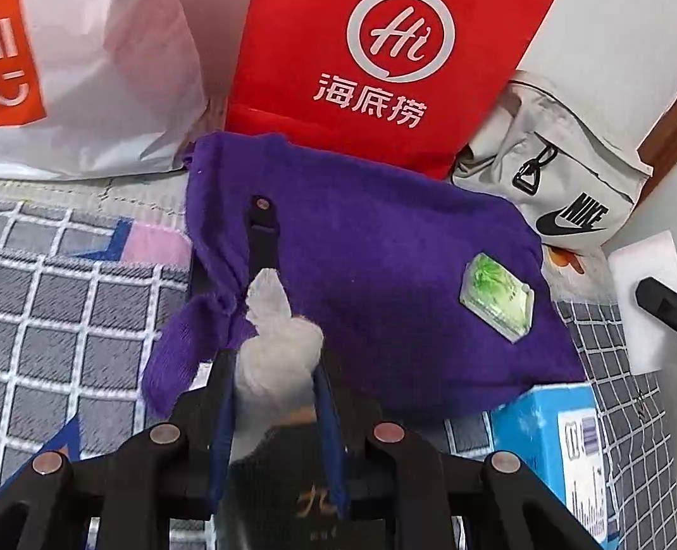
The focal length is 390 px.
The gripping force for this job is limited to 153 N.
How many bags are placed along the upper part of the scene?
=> There are three bags along the upper part of the scene.
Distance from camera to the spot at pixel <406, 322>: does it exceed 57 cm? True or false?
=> False
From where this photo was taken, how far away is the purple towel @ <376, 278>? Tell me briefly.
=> Around 31.4 cm.
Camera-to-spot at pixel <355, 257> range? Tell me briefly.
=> Somewhere near 31.8 cm.
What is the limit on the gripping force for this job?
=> The limit is 153 N.
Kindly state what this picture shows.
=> The picture shows a black gripper with a soft white item between its jaws, above a purple towel surrounded by bags and packaged items.
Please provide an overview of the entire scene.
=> A purple towel is spread over a surface covered with grid-patterned fabric, and a small green and white packet rests on the towel. Behind it are a white plastic bag, a red bag with white lettering and an off-white Nike bag. In the foreground, a black gripper is positioned around a soft white item, with a blue and white box to the right.
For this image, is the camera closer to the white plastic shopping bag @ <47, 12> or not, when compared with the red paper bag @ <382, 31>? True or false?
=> True
